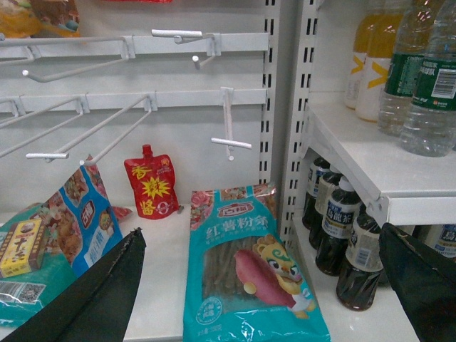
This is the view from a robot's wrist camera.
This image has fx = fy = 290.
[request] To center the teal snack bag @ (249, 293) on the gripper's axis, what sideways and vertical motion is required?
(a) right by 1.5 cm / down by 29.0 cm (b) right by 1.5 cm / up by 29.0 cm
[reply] (a)
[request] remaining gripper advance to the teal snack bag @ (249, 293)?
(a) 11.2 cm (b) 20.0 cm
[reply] (b)
